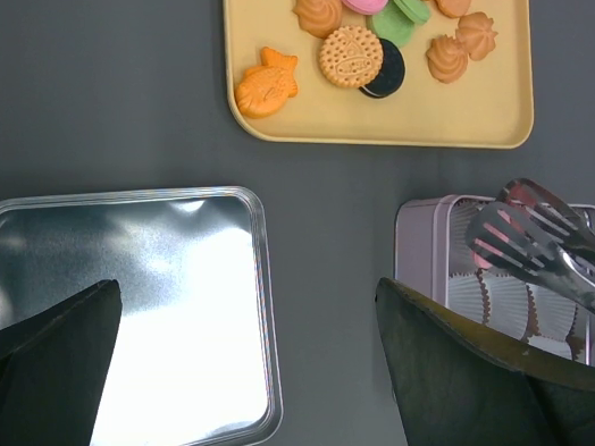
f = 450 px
Q: Which one is more in the foreground, the yellow tray at [484, 110] or the orange fish-shaped cookie at [267, 84]?
A: the orange fish-shaped cookie
Q: width of the orange fish-shaped cookie at [267, 84]? No need to be exact.
A: 4 cm
Q: What is the true 3D distance from the orange fish-shaped cookie at [267, 84] to the yellow tray at [484, 110]? No need to be exact.
A: 23 cm
